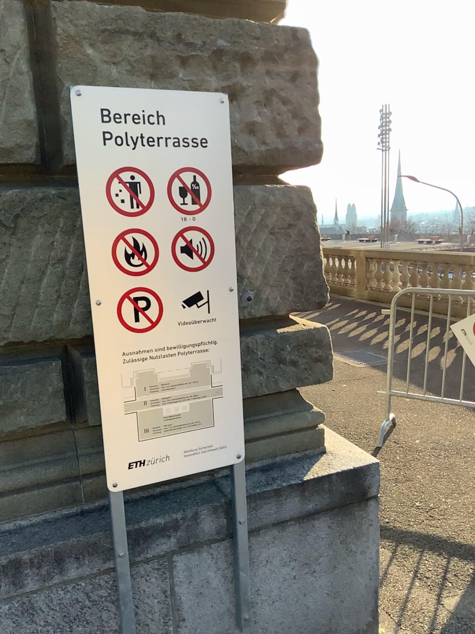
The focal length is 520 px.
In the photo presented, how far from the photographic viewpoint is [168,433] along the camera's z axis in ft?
5.09

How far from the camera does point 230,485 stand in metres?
1.70

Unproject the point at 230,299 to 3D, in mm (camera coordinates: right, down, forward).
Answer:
(-19, -31, 1545)

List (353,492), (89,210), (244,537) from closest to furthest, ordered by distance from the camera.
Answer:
1. (89,210)
2. (244,537)
3. (353,492)

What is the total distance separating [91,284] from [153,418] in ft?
1.40

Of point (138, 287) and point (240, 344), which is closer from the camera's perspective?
point (138, 287)

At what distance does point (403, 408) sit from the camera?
4.29 metres

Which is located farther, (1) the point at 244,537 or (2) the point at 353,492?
(2) the point at 353,492

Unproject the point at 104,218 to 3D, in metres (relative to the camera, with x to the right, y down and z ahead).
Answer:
(-0.35, -0.24, 1.38)

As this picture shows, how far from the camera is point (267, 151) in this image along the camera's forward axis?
1.82m

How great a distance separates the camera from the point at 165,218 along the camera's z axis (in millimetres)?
1438

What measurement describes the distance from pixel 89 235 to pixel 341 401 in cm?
348

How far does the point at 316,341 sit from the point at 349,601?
3.30 feet

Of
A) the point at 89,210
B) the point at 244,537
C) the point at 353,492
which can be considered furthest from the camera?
the point at 353,492

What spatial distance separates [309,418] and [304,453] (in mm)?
129

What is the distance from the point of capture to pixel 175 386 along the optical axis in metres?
1.52

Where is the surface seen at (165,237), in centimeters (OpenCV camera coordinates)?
(-19, -20, 144)

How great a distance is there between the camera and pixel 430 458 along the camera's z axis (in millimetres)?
3424

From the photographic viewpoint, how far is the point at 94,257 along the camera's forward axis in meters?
1.38

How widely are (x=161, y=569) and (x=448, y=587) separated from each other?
1346 millimetres

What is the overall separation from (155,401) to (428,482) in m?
2.27

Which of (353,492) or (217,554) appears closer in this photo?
(217,554)

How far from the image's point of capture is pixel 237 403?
62.7 inches
